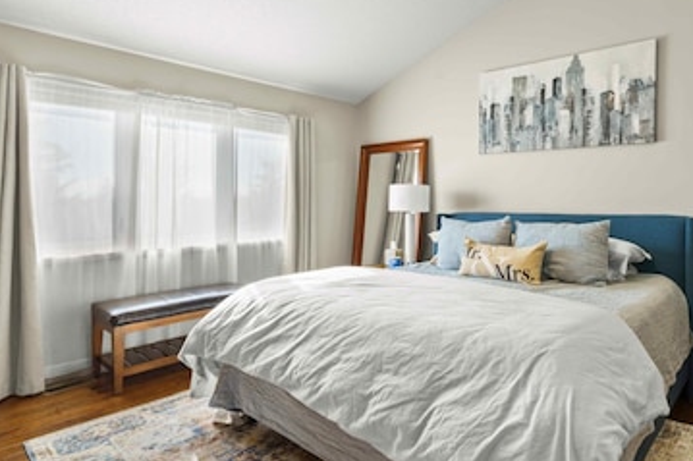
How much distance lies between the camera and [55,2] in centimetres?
311

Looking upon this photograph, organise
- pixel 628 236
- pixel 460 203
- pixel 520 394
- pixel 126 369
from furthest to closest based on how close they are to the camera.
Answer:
pixel 460 203 → pixel 126 369 → pixel 628 236 → pixel 520 394

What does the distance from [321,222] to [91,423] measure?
8.20ft

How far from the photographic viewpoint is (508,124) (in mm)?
3597

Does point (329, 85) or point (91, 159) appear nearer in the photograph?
point (91, 159)

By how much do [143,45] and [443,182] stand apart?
2.55m

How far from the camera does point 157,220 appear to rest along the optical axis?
156 inches

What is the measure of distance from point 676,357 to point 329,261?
11.1 feet

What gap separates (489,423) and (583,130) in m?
2.58

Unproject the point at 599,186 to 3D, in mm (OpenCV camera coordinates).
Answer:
(1846, -318, 3114)

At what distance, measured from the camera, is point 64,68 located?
3504 mm

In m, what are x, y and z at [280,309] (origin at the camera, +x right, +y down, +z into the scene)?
(-0.25, 0.33, 2.21)

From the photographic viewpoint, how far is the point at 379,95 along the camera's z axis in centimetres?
480

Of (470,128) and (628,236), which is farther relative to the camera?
(470,128)

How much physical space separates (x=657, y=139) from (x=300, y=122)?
308cm

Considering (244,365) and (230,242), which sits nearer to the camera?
(244,365)

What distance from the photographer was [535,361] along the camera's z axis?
1366 millimetres

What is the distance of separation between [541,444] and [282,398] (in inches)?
50.4

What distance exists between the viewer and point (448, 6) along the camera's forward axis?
3548mm

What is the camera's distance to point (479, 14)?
3.75 metres

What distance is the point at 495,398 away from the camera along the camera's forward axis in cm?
138

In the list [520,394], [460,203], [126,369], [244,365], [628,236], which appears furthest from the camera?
[460,203]

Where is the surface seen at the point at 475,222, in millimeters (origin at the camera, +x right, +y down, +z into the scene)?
(984, -63, 3388)
